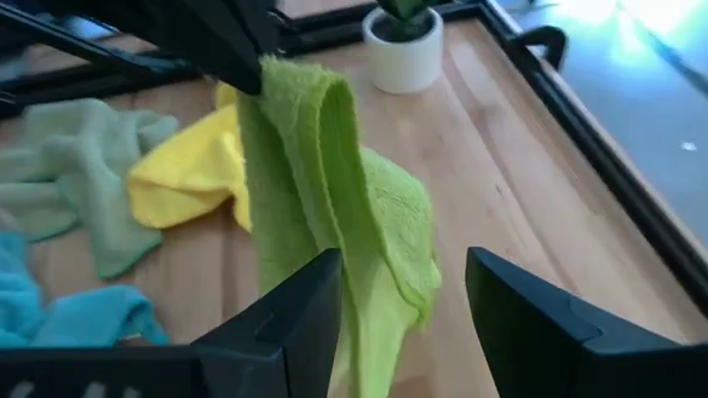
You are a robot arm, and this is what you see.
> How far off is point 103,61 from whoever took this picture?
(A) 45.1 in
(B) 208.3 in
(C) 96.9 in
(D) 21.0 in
(D)
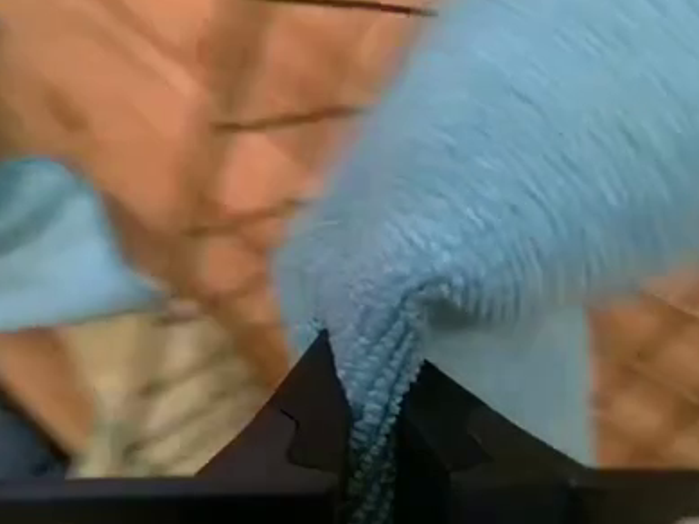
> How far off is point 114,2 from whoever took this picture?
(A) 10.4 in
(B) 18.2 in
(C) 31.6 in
(A)
